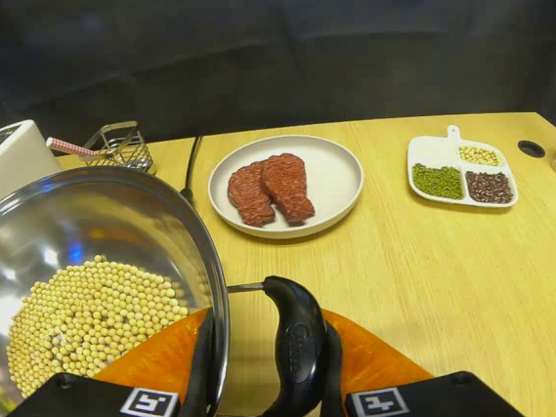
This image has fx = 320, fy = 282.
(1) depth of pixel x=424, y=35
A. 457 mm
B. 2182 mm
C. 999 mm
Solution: A.
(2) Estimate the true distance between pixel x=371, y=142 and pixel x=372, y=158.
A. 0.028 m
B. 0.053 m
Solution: B.
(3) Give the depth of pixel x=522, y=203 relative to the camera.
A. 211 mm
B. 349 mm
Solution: B.
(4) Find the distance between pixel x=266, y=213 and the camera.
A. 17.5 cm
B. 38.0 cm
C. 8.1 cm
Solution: B.
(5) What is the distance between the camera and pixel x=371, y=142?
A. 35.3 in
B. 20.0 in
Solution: B.
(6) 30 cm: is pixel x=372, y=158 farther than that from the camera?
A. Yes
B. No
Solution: A.
